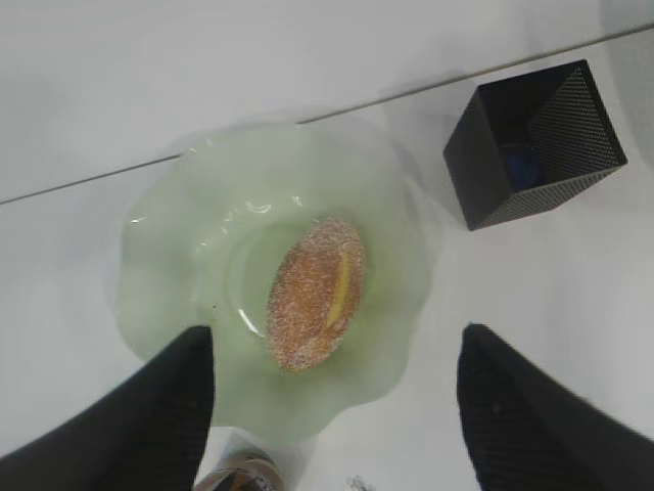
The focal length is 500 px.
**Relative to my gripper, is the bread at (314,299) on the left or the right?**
Left.

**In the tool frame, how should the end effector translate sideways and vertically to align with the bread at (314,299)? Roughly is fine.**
1 cm to the left, 9 cm down.

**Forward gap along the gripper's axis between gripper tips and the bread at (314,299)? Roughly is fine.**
Around 19 cm.

